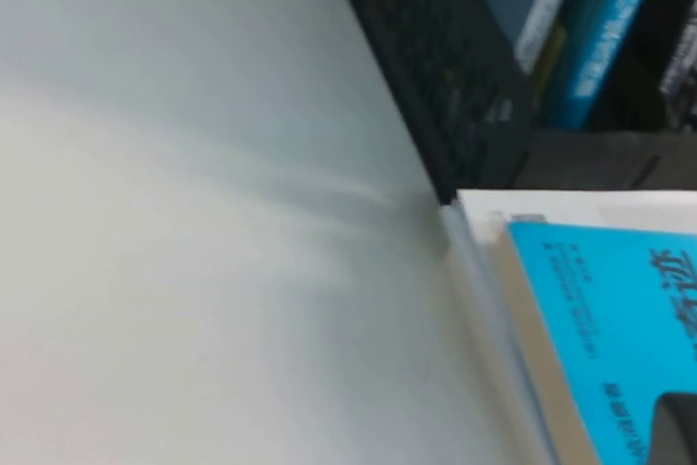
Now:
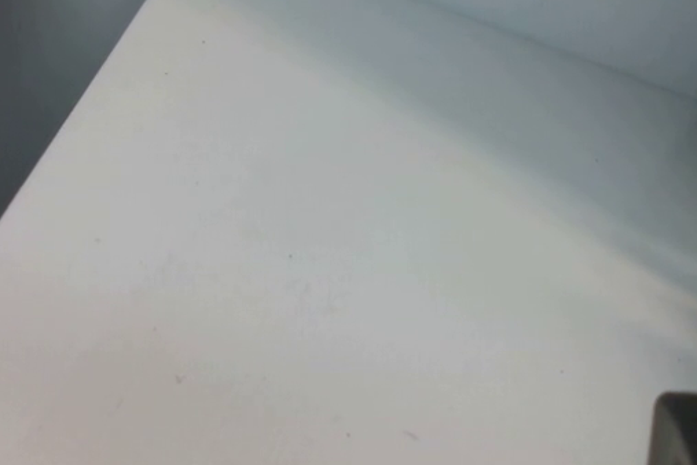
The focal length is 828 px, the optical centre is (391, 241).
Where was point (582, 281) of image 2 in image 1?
[217, 247]
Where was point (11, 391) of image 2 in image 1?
out of view
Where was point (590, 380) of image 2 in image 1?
[234, 361]
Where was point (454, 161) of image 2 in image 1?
[59, 150]
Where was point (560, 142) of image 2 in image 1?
[179, 77]
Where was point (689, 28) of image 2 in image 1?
out of view
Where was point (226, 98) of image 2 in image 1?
out of view
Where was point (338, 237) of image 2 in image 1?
out of view
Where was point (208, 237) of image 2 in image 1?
out of view
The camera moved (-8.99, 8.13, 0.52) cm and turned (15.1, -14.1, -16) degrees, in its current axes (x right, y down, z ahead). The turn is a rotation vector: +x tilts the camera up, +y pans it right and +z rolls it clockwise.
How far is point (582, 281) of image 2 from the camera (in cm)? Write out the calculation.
Match in image 1: (217, 247)
Lens distortion: small
Corrected for the turn = (217, 247) rotated by (-15.1, 14.1, 16) degrees = (394, 446)
Parallax in x = 394 - 582 = -188 px
Pixels from centre = 394 - 391 = 3 px
Depth = (focal length × move right - pixels from centre × move ahead) / parallax = (828 × (-8.99) - 3 × 0.52) / (-188) = (-7443.72 - 1.56) / (-188) = -7445.28 / (-188) = 39.6 cm
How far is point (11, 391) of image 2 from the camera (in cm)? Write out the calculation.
Match in image 1: out of view, so can't triangulate
Depth ≈ 25.2 cm
